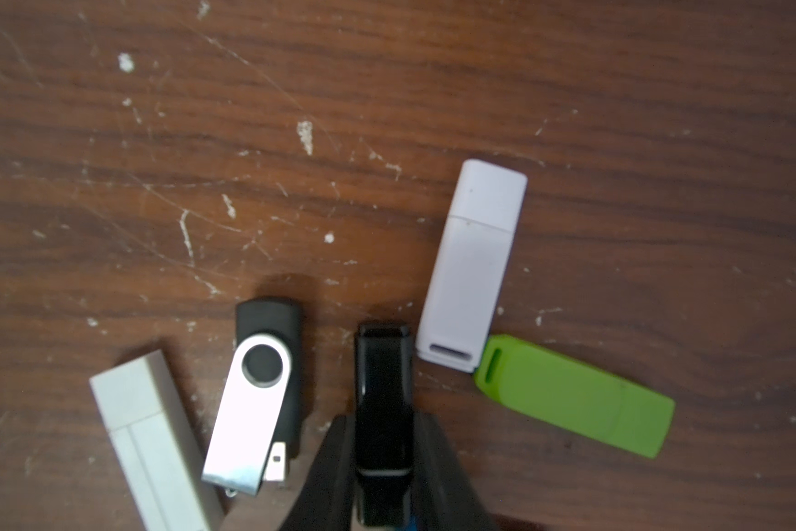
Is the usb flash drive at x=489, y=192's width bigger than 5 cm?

No

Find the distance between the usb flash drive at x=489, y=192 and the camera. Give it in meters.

0.093 m

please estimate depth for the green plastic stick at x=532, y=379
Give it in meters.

0.093 m

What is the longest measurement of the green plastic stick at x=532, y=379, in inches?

2.4 in

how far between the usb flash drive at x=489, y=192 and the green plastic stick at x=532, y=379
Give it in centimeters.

5.4 cm

